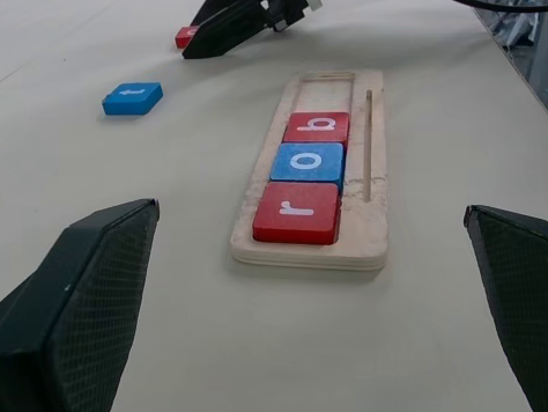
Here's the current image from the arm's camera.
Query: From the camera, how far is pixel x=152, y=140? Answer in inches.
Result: 10.0 in
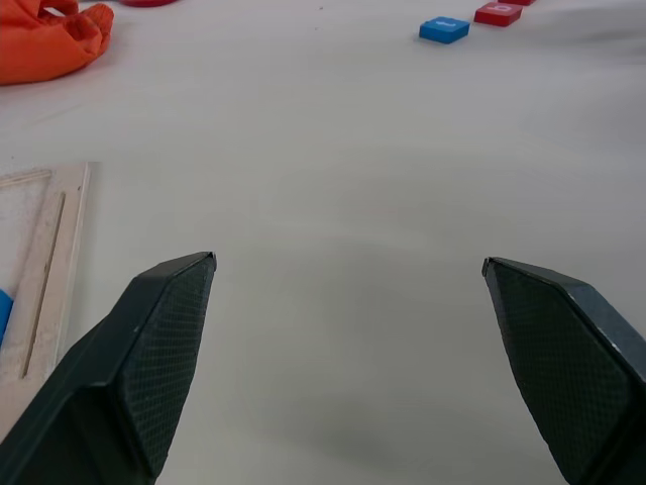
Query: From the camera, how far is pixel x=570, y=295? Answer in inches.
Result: 2.7 in
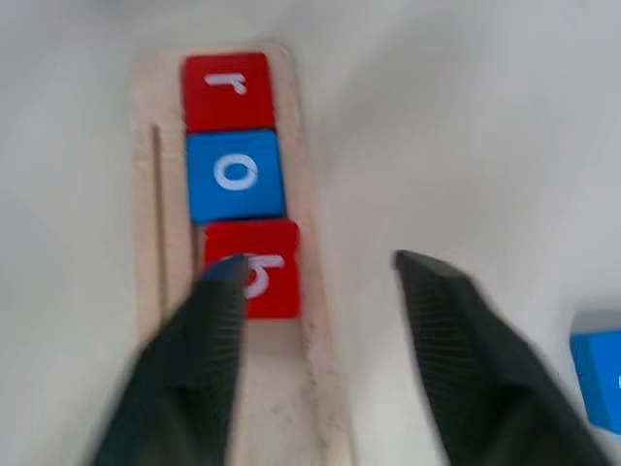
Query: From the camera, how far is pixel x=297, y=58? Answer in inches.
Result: 6.1 in
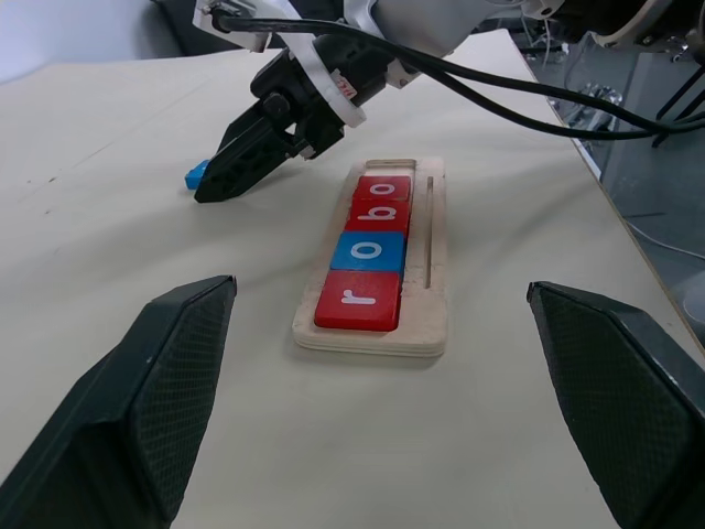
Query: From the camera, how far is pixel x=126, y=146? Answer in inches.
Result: 14.8 in
